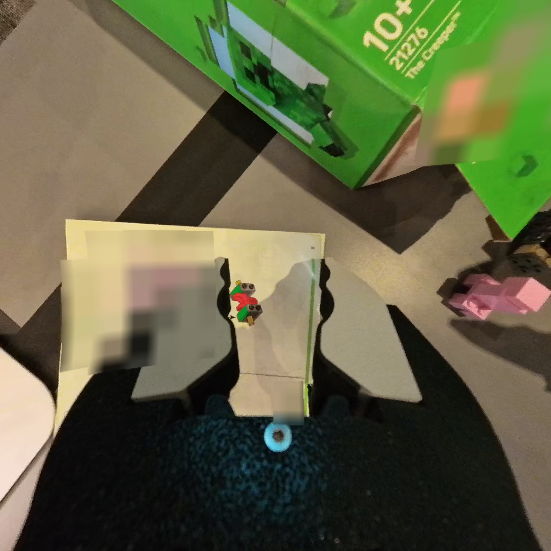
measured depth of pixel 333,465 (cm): 4.6
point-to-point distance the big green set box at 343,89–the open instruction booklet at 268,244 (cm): 8.9
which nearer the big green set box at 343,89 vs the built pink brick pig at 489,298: big green set box
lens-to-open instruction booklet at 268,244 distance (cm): 15.7
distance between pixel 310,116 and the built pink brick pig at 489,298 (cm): 14.3
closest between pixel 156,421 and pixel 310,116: pixel 156,421
